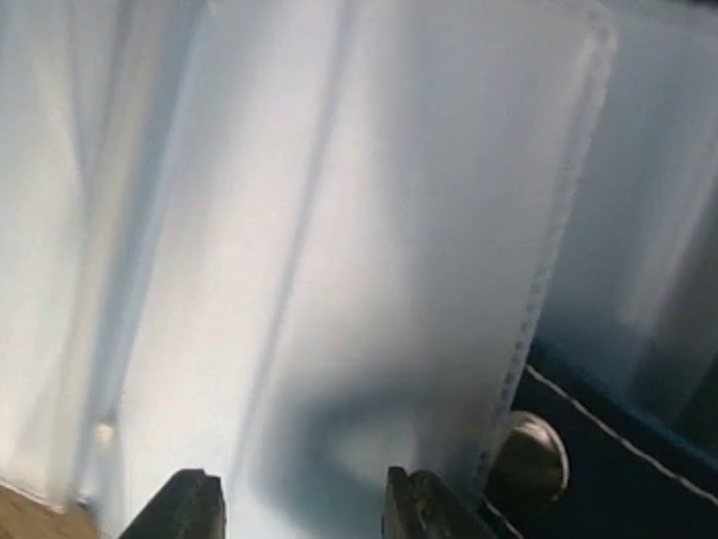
<question>Estimate the distance from the camera to the snap stud at <533, 461>. A rough figure will do.</question>
<answer>Approx. 8 cm.</answer>
<question>Depth to the spot at pixel <217, 362>, please. A rough figure will do.</question>
<answer>Approx. 11 cm.</answer>
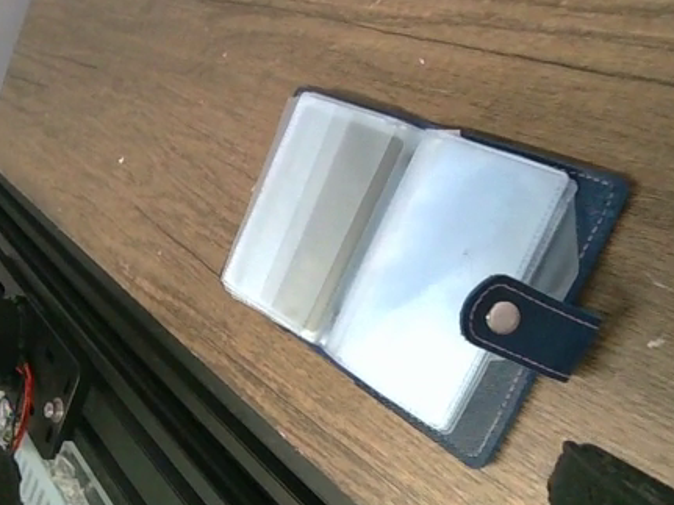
<question>Estimate the distance from the camera to the black rail at <169, 432>. A rough figure will do.</question>
<answer>Approx. 31 cm.</answer>
<question>Depth to the spot at pixel <80, 371>, please. A rough figure will do.</question>
<answer>Approx. 36 cm.</answer>
